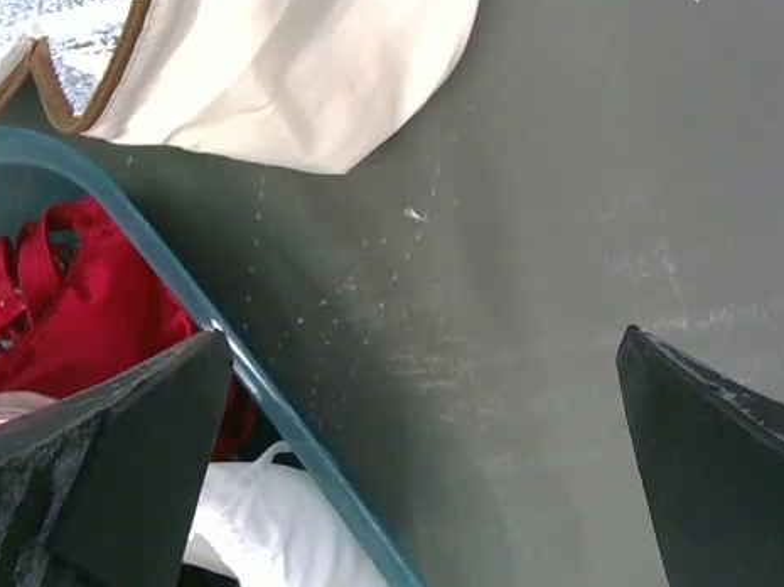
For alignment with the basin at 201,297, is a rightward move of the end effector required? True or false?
False

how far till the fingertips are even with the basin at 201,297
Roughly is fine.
80 millimeters

